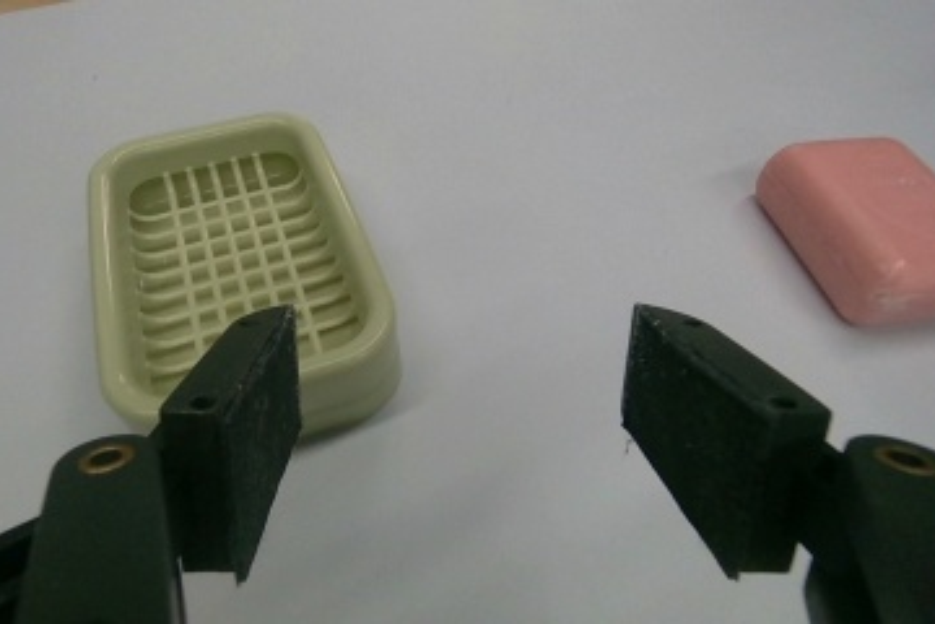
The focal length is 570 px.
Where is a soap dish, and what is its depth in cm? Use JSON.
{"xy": [235, 266], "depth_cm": 19.4}
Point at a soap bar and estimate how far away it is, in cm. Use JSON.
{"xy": [871, 227], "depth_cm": 19.4}
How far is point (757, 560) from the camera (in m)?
0.071
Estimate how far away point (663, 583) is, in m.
0.152
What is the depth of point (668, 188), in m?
0.245
